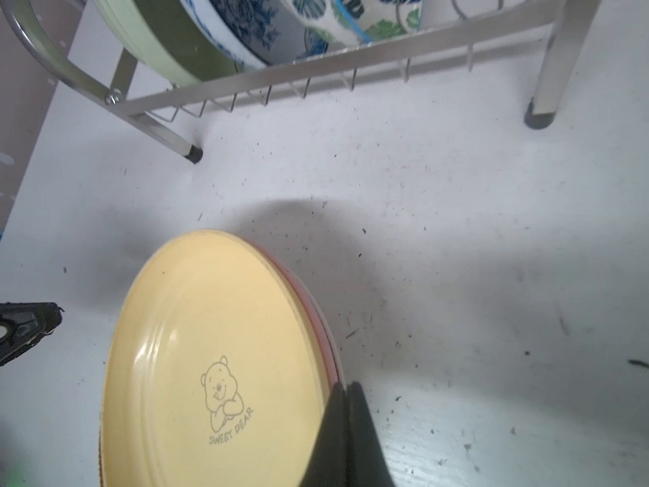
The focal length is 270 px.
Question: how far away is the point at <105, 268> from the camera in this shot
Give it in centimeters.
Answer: That's 33.4 centimeters.

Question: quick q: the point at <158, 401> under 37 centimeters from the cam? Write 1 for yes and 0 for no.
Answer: 1

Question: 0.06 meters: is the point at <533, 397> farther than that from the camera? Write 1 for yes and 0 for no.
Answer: 1

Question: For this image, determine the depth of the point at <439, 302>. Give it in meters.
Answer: It's 0.166 meters away.

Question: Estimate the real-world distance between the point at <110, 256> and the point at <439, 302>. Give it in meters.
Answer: 0.358 meters

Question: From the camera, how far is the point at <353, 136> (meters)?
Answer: The camera is 0.221 meters from the point at <353, 136>.

